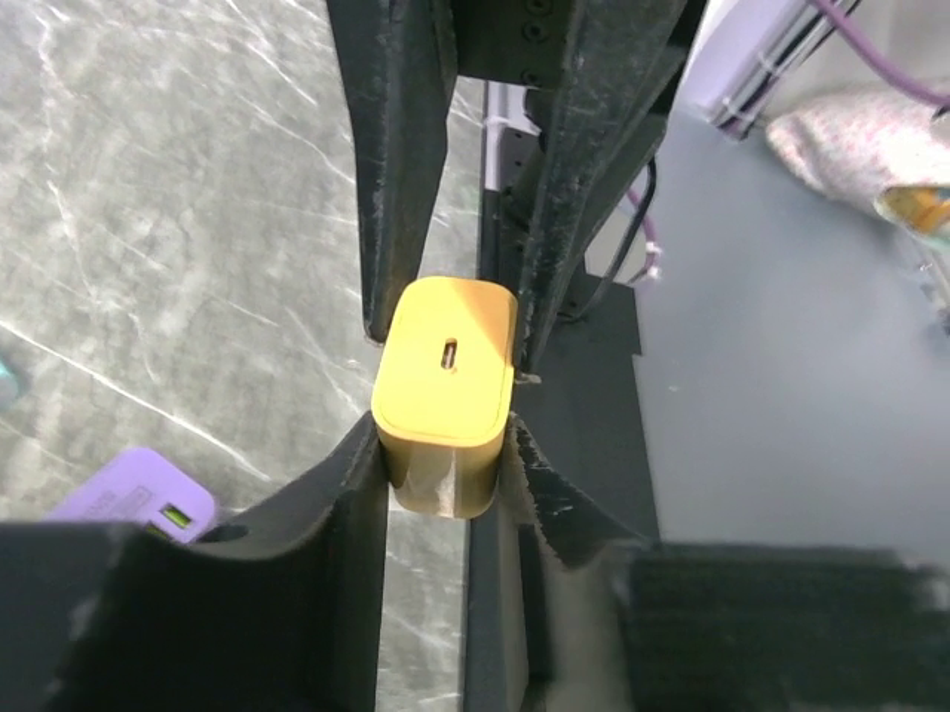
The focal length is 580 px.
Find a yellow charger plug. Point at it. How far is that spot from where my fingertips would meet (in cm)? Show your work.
Where the fingertips would meet: at (449, 429), depth ≈ 14.9 cm
Yellow charger plug: at (447, 371), depth ≈ 11.9 cm
Forward = object depth - fingertip depth = 11.9 - 14.9 = -3.0 cm
Right of the fingertips ≈ 0.1 cm
Down from the fingertips ≈ -1.5 cm
Straight-line distance = √(forward² + right² + down²) = √((-3.0)² + 0.1² + (-1.5)²) = 3.4 cm
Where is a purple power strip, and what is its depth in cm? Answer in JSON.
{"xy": [140, 488], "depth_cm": 23.7}
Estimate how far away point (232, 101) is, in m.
0.426
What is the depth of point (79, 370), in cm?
28.4
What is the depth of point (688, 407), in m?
0.403
